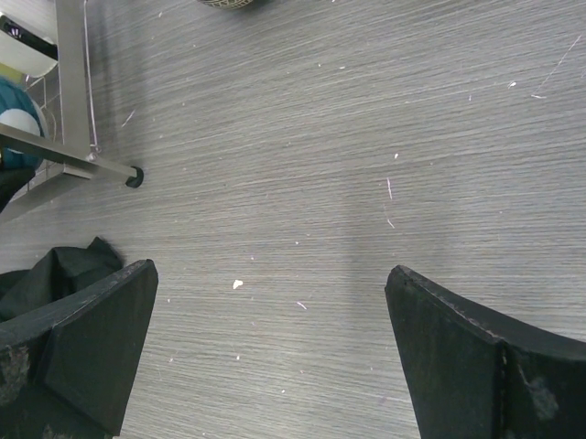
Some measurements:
Q1. On which side should I place a label so it sits over the black cloth at 5,294, right or left?
A1. Left

Q2. Pushed sideways the short way to the frame's border, which border does the black cloth at 5,294 hit, left or right?
A2. Left

